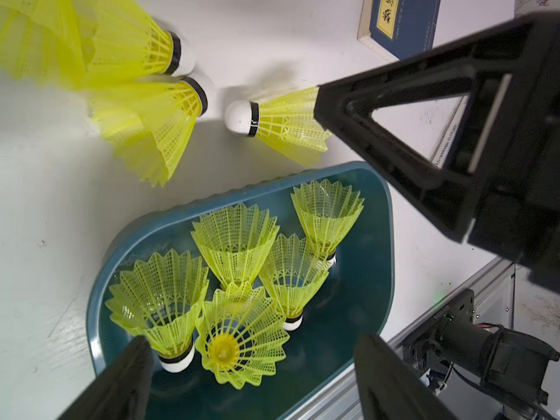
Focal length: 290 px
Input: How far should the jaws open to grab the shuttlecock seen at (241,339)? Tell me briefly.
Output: About 6.3 centimetres.
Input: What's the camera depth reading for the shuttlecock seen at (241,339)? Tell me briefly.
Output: Roughly 21.7 centimetres from the viewpoint.
